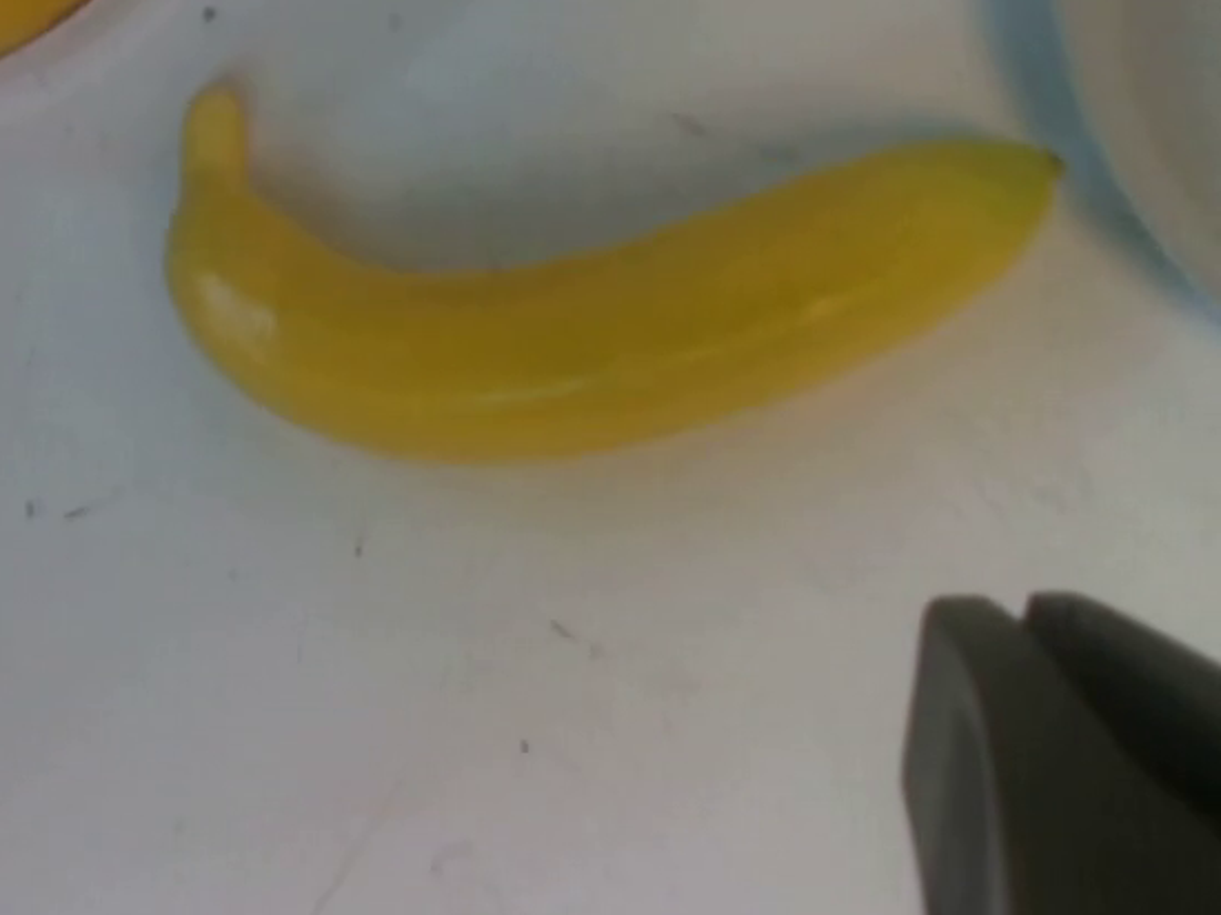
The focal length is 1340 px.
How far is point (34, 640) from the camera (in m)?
0.312
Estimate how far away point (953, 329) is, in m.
0.275
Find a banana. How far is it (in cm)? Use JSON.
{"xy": [755, 300], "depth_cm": 25.4}
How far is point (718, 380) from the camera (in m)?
0.257
